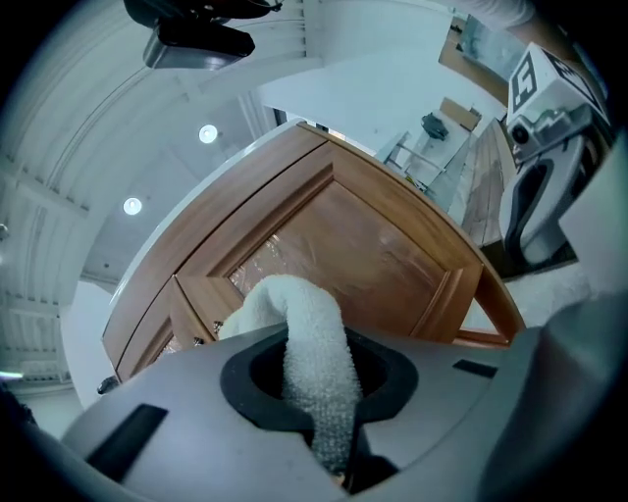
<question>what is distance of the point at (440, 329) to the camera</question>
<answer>Roughly 12.0 centimeters</answer>
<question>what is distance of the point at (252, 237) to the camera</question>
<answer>Roughly 15.5 centimeters</answer>
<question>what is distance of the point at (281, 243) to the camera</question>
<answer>Roughly 15.8 centimeters</answer>
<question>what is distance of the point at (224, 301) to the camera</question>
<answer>Roughly 13.7 centimeters</answer>
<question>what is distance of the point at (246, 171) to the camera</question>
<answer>Roughly 18.3 centimeters</answer>
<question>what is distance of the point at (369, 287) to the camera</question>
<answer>Roughly 14.3 centimeters</answer>
